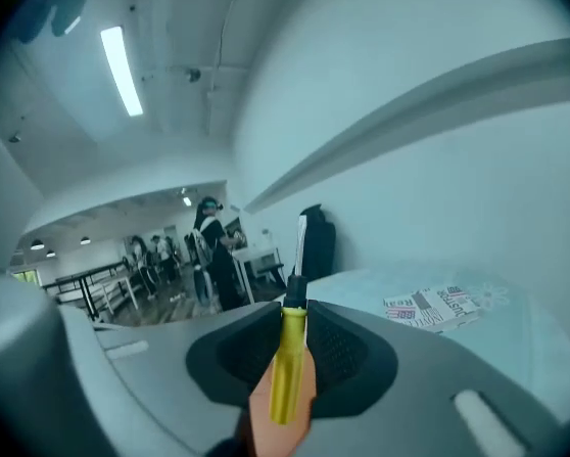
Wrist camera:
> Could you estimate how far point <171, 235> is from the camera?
461.0 cm
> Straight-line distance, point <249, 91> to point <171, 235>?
494.9 cm
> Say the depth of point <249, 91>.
155.2 cm
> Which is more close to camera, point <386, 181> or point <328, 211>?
point <386, 181>
